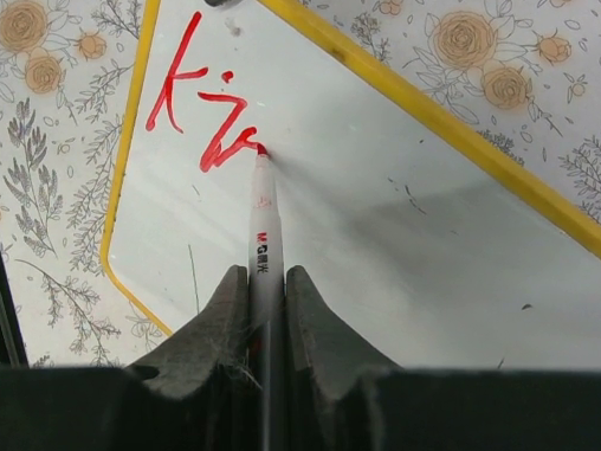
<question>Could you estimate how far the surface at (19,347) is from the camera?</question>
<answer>327 millimetres</answer>
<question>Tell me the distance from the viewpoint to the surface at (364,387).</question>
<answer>33 millimetres</answer>
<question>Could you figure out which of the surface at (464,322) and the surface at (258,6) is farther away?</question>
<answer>The surface at (464,322)</answer>
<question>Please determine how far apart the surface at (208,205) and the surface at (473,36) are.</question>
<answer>218 millimetres</answer>
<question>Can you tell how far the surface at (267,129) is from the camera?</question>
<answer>181 millimetres</answer>
